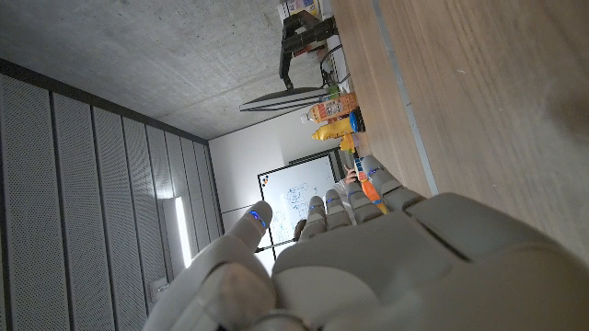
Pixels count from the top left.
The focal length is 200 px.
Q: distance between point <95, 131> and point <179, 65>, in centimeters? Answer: Somewhere around 69.9 cm.
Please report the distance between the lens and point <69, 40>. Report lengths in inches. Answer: 40.0 in from the camera.
